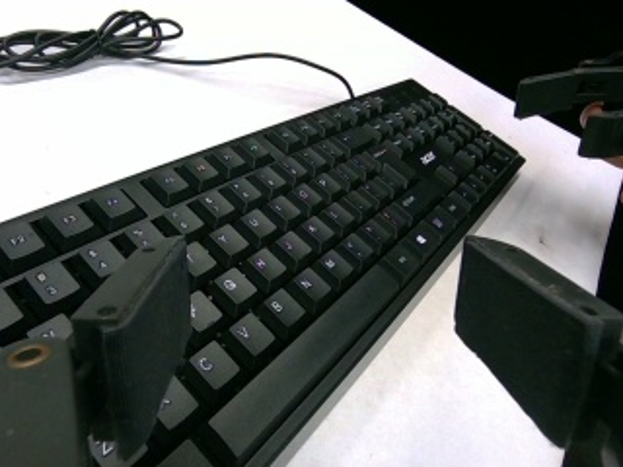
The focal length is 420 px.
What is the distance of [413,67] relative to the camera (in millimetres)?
485

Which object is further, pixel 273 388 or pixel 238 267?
pixel 238 267

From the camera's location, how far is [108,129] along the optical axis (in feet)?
0.77

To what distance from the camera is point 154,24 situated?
310 millimetres

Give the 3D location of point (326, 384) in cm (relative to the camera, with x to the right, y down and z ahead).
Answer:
(0.5, 5.7, 16.0)

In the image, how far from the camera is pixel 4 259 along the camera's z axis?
0.457 ft

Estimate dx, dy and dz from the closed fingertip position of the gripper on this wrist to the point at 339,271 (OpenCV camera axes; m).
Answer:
(0.009, 0.010, 0.080)

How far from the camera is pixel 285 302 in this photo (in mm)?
171

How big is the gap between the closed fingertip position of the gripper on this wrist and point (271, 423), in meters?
0.06

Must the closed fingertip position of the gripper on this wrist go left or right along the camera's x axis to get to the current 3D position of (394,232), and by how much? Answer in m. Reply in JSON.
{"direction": "right", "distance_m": 0.040}

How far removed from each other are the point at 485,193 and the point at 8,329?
28.4 centimetres

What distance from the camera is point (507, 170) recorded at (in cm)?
34.2

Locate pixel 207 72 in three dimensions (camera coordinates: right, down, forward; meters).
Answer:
(-0.079, -0.122, 0.316)

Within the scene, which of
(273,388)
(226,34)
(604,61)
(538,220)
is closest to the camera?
(273,388)

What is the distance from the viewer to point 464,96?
477 millimetres

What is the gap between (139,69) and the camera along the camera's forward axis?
28.8 cm

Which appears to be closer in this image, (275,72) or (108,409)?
(108,409)

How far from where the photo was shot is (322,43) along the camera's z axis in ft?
1.43

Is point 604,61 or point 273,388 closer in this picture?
point 273,388

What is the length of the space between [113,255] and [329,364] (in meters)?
0.09

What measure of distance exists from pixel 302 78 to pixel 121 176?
0.20 m

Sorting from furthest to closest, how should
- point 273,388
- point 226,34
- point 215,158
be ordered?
point 226,34 > point 215,158 > point 273,388

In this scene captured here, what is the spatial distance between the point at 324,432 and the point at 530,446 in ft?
0.32

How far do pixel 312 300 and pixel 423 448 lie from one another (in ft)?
0.24

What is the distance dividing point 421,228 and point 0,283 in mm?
197

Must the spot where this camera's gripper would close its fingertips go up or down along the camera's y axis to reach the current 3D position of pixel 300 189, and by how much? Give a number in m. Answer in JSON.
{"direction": "up", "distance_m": 0.031}

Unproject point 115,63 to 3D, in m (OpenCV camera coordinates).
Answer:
(-0.135, -0.117, 0.283)
